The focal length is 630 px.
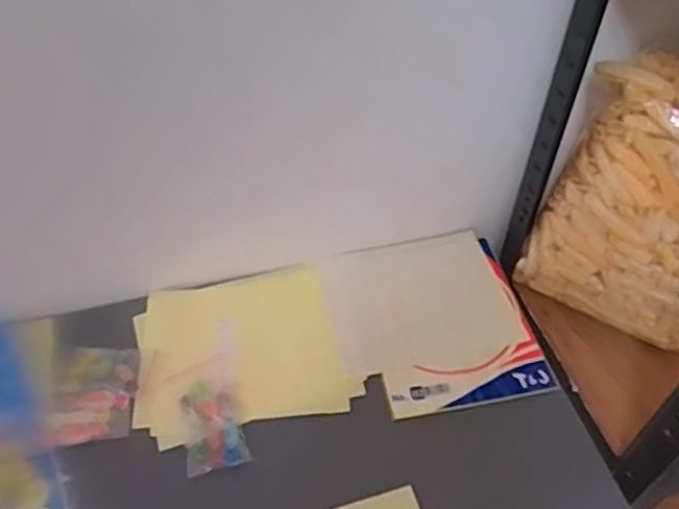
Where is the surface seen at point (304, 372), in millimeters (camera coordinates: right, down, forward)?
(-35, 115, 608)

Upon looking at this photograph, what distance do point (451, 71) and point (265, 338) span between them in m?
0.335

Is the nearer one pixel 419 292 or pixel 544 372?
pixel 544 372

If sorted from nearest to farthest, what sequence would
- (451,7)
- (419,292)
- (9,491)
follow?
(9,491), (451,7), (419,292)

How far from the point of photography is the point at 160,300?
0.664 metres

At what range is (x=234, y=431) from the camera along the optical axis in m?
0.566

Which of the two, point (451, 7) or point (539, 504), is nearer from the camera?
point (539, 504)

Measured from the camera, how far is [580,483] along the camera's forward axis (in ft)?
1.840

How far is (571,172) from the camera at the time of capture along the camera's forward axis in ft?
2.023

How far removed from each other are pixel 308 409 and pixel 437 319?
0.167m

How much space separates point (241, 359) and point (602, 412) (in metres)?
0.359

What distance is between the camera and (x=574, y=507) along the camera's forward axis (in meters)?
0.555

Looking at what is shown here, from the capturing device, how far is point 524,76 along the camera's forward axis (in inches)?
26.75

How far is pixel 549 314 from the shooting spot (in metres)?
0.695

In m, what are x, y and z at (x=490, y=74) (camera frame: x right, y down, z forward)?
(0.160, -0.191, 0.670)

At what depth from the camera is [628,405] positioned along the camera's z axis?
62.0 cm

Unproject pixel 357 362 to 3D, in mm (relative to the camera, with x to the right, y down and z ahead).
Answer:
(17, 106, 618)

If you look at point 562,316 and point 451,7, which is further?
point 562,316

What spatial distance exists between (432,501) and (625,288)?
27.1cm

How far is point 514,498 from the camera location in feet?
1.851

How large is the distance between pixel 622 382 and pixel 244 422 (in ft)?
1.238

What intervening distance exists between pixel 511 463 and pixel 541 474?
0.027 metres

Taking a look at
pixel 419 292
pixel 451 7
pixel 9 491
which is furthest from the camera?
pixel 419 292
